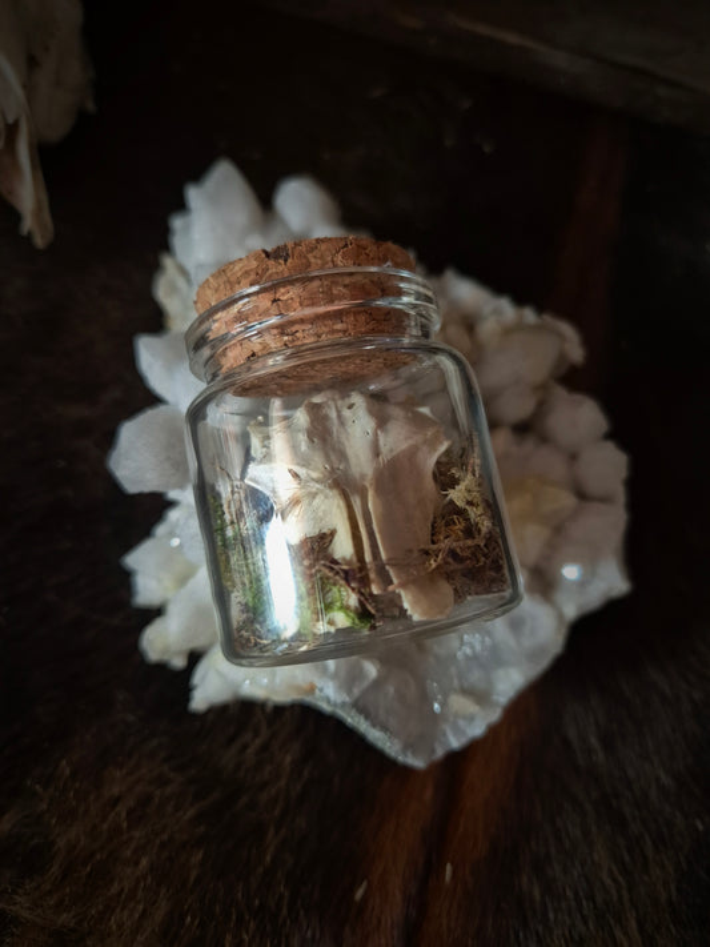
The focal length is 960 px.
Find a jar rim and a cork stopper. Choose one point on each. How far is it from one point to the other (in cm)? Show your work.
Jar rim: pixel (247, 329), depth ≈ 13.7 cm
Cork stopper: pixel (305, 304), depth ≈ 13.5 cm
Gap across the image ≈ 0.9 cm
Depth gap = 13.7 − 13.5 = 0.2 cm
Straight-line distance = √(gap across the image² + depth gap²) = √(0.9² + 0.2²) = 0.9 cm
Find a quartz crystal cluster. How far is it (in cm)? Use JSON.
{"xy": [525, 453], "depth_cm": 17.7}
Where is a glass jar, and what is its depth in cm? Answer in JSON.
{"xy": [339, 457], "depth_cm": 13.8}
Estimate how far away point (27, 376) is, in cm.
16.9
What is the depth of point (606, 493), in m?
0.179
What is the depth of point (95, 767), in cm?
16.4
